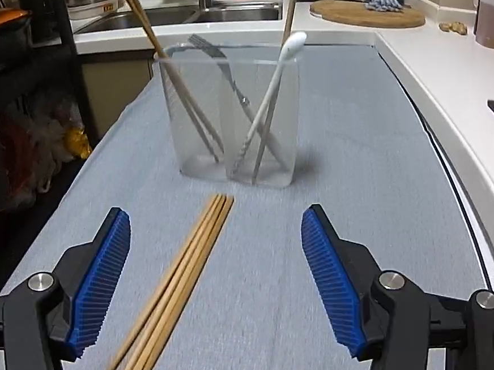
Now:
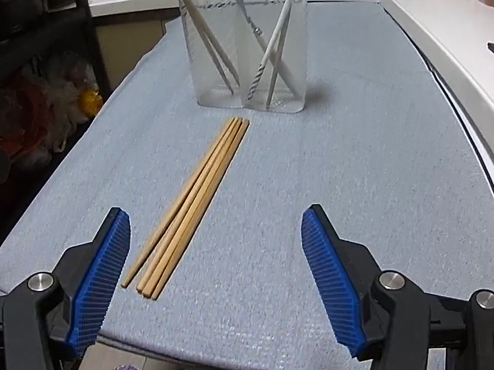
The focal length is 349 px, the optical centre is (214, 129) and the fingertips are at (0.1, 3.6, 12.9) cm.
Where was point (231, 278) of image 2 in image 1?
out of view
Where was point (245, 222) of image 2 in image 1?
[225, 320]
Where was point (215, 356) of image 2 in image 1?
out of view
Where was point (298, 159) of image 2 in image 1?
[283, 247]
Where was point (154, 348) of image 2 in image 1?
out of view
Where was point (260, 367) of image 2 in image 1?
out of view
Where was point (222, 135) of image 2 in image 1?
[205, 215]
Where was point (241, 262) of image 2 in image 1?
[220, 363]
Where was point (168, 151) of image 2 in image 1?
[148, 231]
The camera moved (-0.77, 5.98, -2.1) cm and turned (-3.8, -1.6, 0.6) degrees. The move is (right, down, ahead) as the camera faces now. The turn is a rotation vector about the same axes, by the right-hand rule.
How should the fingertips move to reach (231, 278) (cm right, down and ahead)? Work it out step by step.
Match in image 1: out of view, so can't triangulate
Depth by eye ≈ 23.8 cm
Right of the camera ≈ 1.2 cm
Down from the camera ≈ 10.9 cm
From the fingertips = (right, down, depth) - fingertips = (1.2, 10.9, 23.8) - (0.1, 3.6, 12.9) = (1.1, 7.3, 10.9) cm
Would the fingertips close on that exact spot? no
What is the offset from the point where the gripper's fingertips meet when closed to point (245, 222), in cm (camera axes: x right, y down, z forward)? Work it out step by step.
Match in image 1: (225, 320)
Lens distortion: too large to triangulate
Depth by eye ≈ 28.3 cm
Right of the camera ≈ 2.5 cm
Down from the camera ≈ 7.8 cm
From the fingertips = (right, down, depth) - fingertips = (2.5, 7.8, 28.3) - (0.1, 3.6, 12.9) = (2.4, 4.2, 15.4) cm
Would the fingertips close on that exact spot? no
